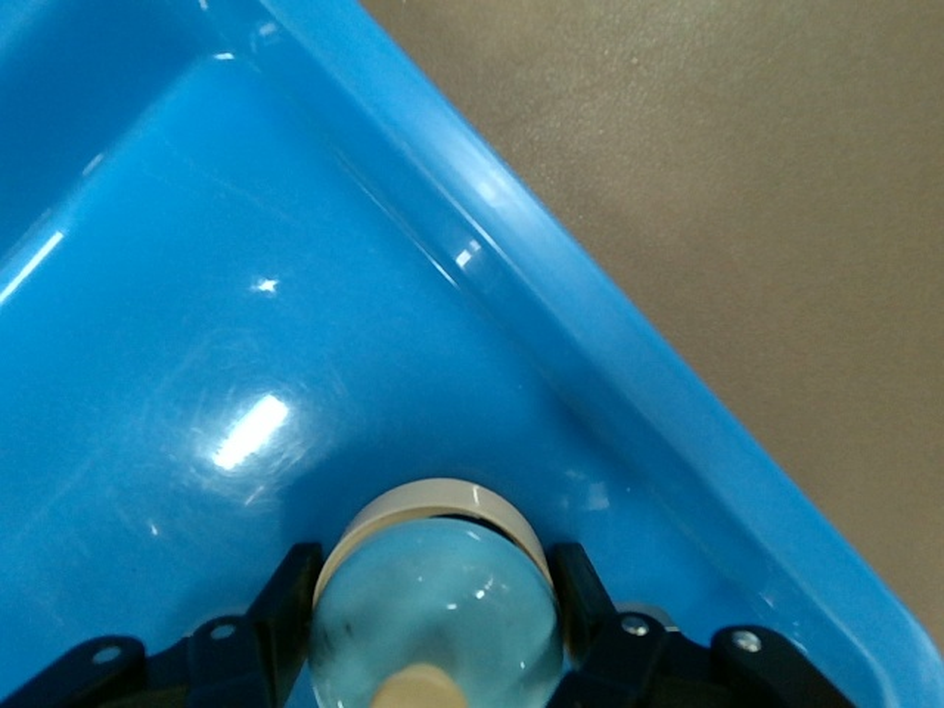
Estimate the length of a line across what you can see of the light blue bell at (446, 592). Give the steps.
Actual span ≈ 5.5 cm
Opposite edges: (314, 592), (556, 592)
Span in pixels = 556 - 314 = 242 px
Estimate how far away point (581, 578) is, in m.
0.131
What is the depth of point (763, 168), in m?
0.142
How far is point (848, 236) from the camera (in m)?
0.143
